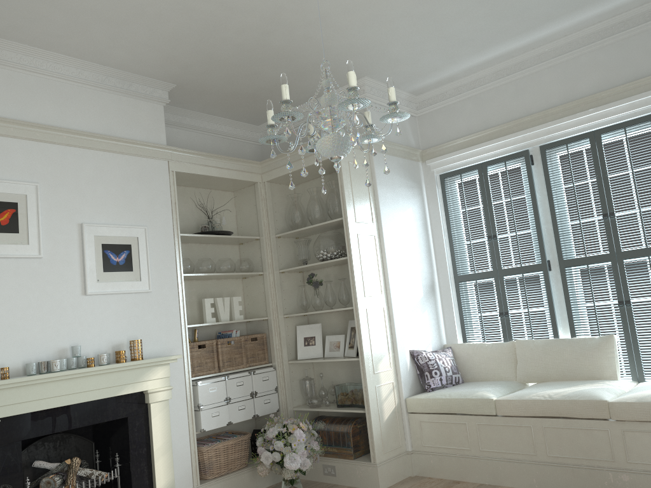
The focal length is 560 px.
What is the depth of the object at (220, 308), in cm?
484.9
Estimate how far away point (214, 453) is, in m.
4.546
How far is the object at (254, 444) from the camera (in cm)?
489.0
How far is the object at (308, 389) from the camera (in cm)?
504.5
